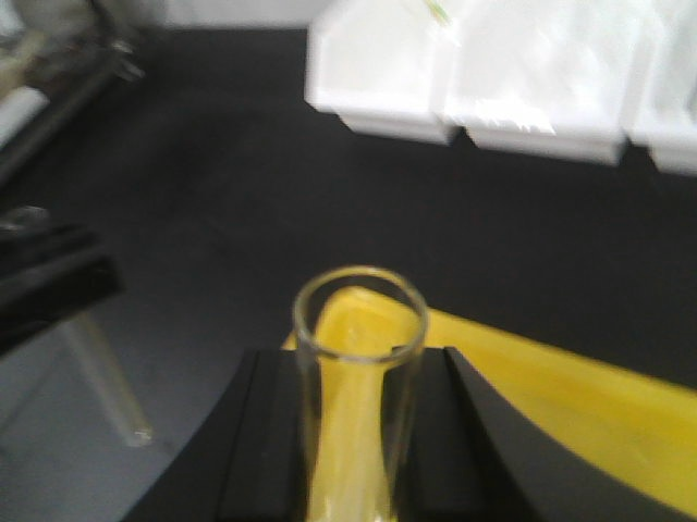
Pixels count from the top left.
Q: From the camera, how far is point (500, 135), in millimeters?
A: 499 millimeters
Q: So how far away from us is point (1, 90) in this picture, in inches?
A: 34.9 inches
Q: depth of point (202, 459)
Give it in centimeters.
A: 7.9 centimeters
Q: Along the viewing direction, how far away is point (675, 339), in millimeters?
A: 345 millimeters
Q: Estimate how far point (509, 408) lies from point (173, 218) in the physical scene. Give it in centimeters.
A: 60.4 centimeters
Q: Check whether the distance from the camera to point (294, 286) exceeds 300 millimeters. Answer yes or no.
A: Yes
